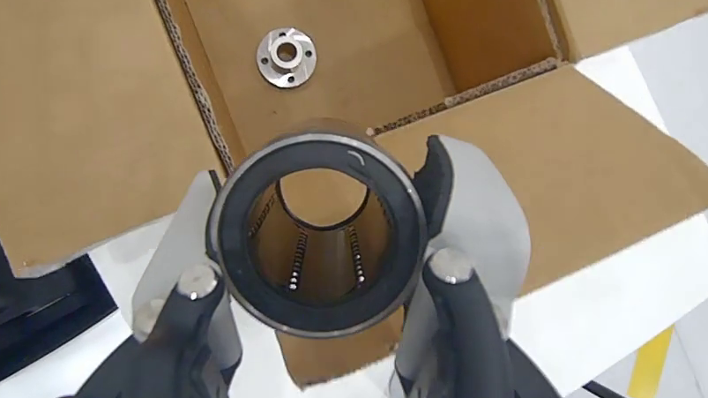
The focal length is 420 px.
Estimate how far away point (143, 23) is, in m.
0.236
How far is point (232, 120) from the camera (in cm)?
39.6
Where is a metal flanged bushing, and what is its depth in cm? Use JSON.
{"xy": [286, 55], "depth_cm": 39.6}
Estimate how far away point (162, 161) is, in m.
0.236
